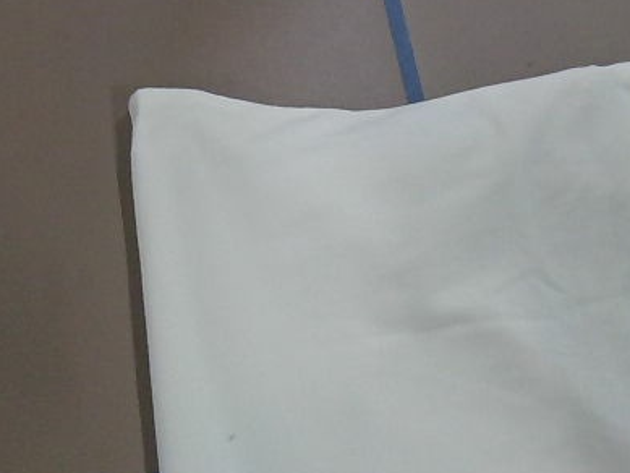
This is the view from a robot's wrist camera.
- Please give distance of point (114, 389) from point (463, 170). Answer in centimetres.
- about 19.9 centimetres
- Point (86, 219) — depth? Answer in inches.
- about 12.7 inches
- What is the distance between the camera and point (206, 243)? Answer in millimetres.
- about 332 millimetres
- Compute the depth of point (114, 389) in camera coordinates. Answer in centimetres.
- about 30.3 centimetres
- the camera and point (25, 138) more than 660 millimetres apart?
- no
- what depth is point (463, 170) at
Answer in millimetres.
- about 382 millimetres
